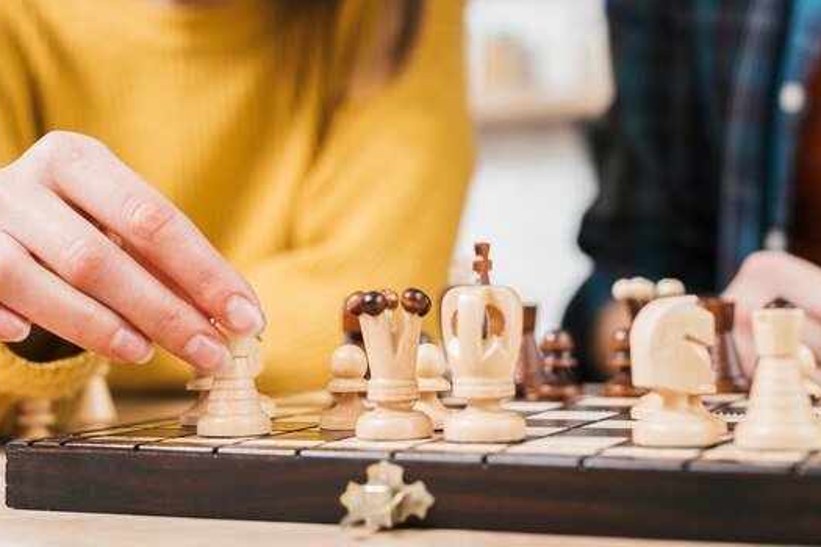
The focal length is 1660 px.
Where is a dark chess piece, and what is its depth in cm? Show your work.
Location: (726, 349)
Edge pixels: (715, 297), (732, 391)
Span in the image = √((732 - 715)² + (391 - 297)²) = 96 px
True span ≈ 4.4 cm
Depth = focal length × true span / span in the image = 1660 × 4.4 / 96 = 76.1 cm
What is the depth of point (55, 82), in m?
1.011
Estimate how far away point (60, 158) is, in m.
0.654
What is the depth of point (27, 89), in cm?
99.9
